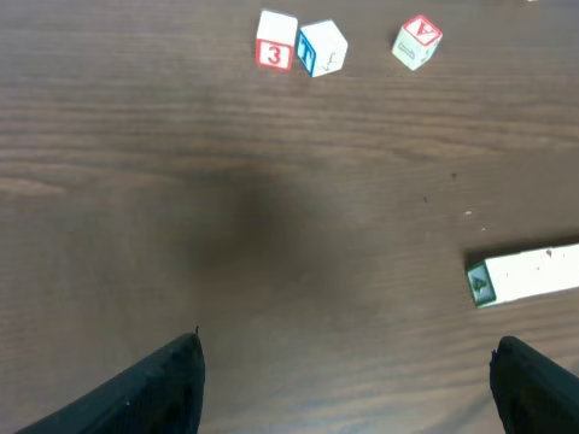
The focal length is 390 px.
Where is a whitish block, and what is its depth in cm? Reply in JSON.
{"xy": [541, 271], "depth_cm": 28.2}
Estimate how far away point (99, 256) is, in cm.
24.5
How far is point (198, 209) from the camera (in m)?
0.27
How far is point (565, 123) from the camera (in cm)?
38.6
